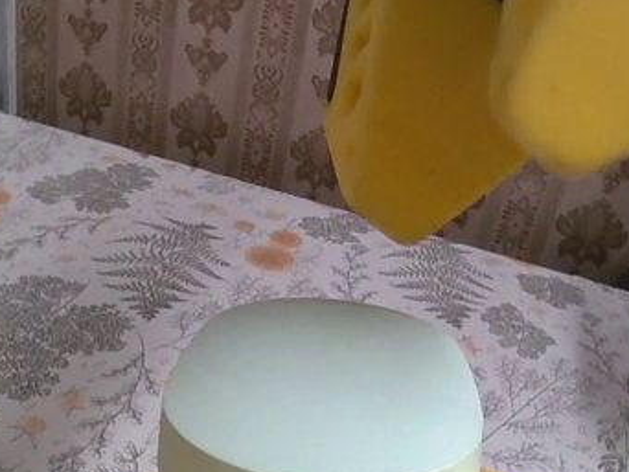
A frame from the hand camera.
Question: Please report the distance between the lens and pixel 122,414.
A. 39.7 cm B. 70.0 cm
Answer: A

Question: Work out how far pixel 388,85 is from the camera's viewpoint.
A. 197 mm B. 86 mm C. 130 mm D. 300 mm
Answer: C

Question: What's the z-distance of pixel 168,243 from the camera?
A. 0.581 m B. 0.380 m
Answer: A

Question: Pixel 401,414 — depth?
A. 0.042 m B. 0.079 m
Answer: B

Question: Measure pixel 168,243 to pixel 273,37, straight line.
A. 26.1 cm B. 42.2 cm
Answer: A

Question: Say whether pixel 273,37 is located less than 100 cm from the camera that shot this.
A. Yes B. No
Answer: A

